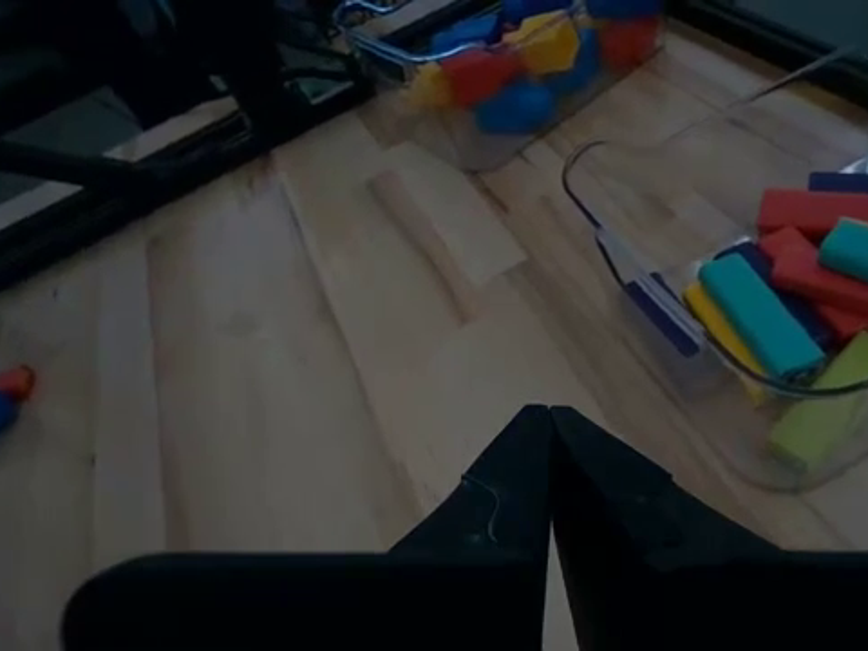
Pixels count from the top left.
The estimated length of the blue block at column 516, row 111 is 0.065 meters.
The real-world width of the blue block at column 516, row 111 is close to 0.039 meters.
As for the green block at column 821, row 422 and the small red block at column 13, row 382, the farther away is the small red block.
